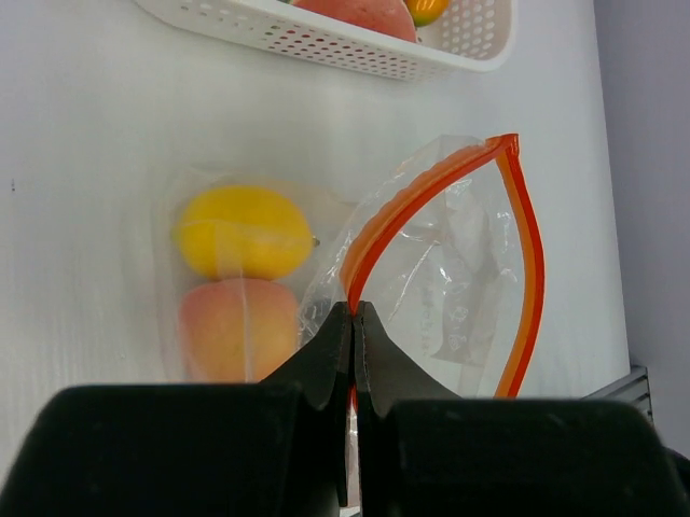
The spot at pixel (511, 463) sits 3.0cm from the camera.
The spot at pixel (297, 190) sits 34.0cm from the camera.
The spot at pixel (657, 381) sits 67.3cm from the camera.
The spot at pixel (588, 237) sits 60.7cm from the camera.
